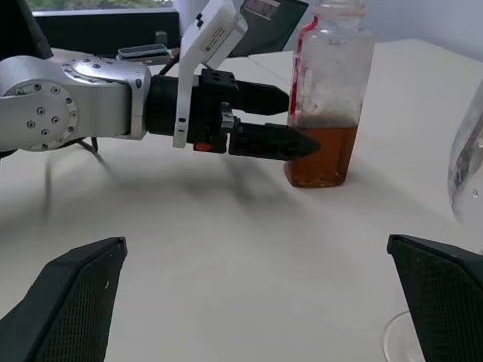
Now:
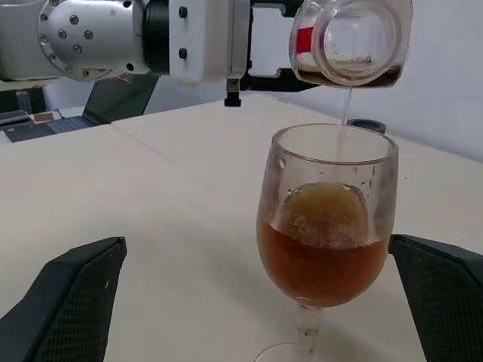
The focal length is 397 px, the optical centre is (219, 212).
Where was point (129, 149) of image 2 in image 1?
hidden
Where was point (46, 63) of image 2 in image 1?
moved
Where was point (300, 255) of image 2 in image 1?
moved
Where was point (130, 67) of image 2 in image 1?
moved
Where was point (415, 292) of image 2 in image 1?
on the gripper
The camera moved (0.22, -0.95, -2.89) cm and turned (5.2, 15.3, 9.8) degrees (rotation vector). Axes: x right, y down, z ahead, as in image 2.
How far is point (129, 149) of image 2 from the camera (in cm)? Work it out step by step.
In image 1: hidden, so can't triangulate
Estimated depth ≈ 63.8 cm
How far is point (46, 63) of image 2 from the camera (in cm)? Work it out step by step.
In image 1: it moved, so can't triangulate
Estimated depth ≈ 25.8 cm
